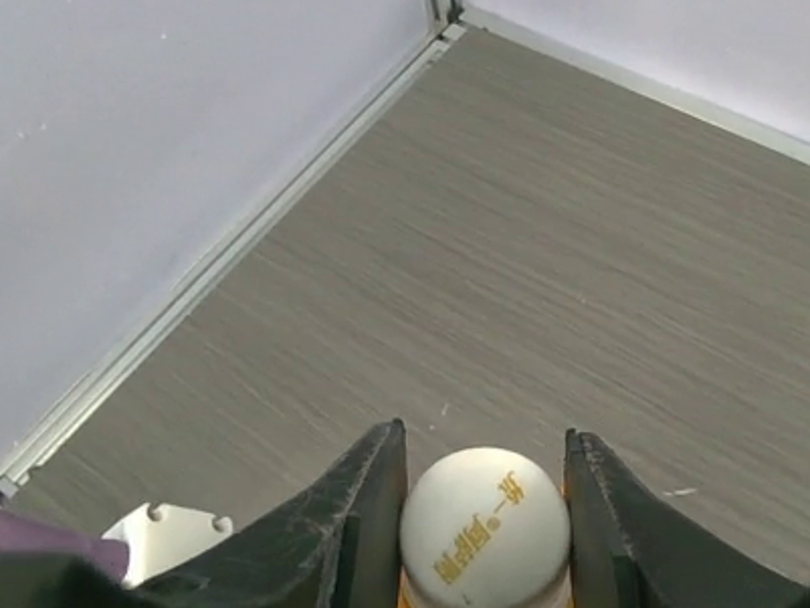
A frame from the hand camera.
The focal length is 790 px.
<question>how far the white bottle cap seen at [483, 518] from gripper fingers
Report lengths in cm. Leave out the unit.</question>
<answer>2.1</answer>
